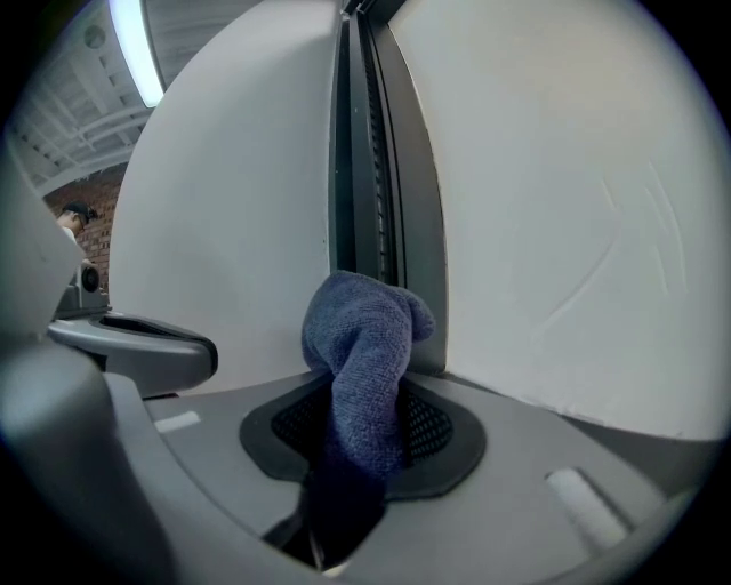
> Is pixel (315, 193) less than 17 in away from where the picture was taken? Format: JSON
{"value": true}
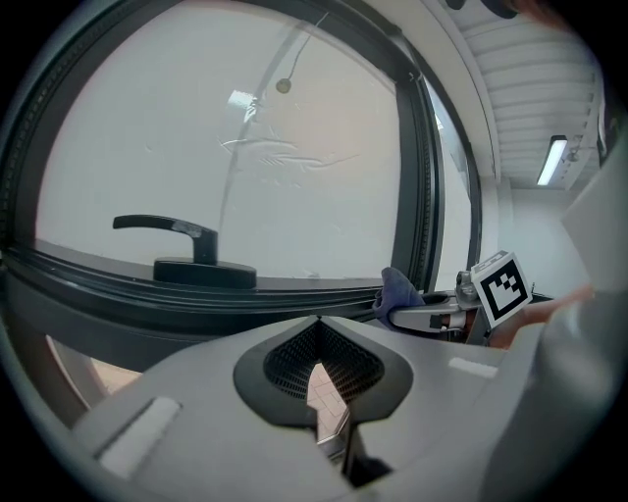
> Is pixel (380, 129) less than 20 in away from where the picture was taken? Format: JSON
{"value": true}
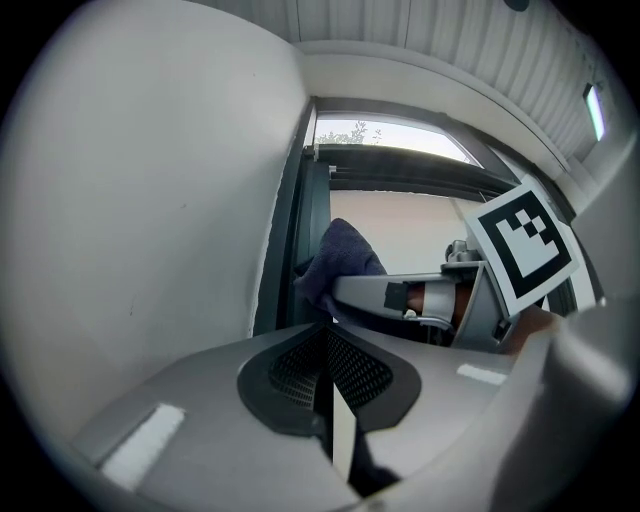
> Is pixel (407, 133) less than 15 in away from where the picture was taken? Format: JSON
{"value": false}
